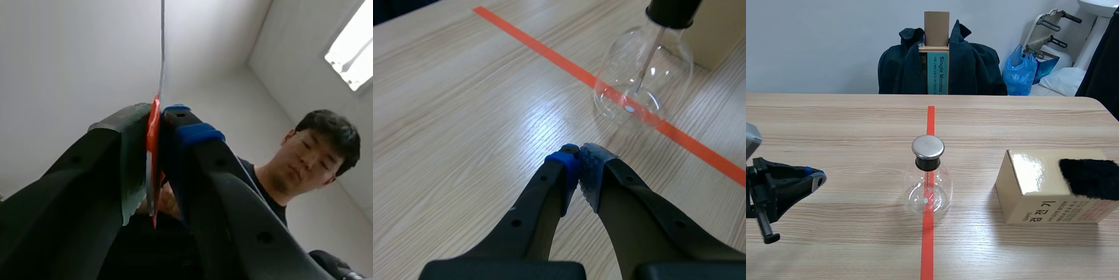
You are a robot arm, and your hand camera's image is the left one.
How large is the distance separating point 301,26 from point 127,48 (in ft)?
2.936

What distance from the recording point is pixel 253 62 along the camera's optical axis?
2.426 m

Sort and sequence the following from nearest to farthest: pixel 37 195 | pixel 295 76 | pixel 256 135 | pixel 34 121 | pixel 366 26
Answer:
pixel 37 195 < pixel 366 26 < pixel 34 121 < pixel 295 76 < pixel 256 135

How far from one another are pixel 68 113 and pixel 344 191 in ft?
5.370

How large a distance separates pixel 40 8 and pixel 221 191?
133.2 centimetres

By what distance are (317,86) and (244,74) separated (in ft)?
1.957

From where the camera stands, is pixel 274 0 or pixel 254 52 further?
pixel 254 52

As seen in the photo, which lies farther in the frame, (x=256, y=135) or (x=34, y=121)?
(x=256, y=135)

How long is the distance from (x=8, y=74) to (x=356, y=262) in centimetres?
201.1

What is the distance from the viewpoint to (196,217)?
0.098m

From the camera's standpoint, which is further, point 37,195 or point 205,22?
point 205,22

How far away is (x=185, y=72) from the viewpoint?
213.4 cm

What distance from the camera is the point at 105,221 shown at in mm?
97

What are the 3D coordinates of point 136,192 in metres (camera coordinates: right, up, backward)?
(-0.016, -0.016, -0.119)

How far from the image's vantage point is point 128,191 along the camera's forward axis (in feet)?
0.367

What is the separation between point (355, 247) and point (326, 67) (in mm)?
1051

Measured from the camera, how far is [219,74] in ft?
7.875

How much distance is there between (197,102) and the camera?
240.7 cm

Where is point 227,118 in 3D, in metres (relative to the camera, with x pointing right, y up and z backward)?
(0.264, 0.144, -2.395)

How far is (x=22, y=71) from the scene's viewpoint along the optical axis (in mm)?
1440

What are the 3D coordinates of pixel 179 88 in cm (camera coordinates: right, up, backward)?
(-4.0, 31.6, -226.4)

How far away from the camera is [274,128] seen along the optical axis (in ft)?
7.863

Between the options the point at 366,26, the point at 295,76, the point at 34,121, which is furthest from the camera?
the point at 295,76
